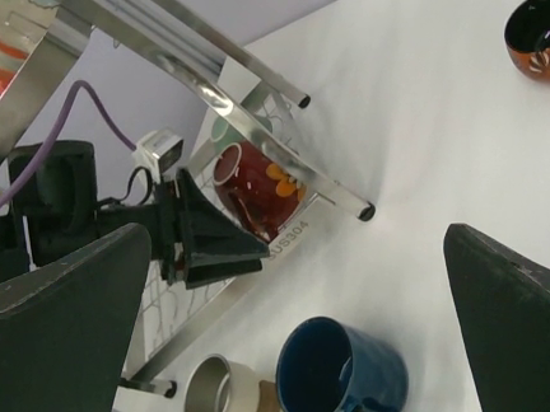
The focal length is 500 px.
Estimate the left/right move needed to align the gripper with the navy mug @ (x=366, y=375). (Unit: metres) 0.050 to the right
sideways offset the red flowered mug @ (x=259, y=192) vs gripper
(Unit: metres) 0.051 to the left
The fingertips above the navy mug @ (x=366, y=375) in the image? yes
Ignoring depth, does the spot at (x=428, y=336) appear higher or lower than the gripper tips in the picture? lower
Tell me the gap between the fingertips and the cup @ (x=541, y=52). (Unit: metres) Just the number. 0.372
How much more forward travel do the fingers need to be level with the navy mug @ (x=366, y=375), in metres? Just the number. 0.046
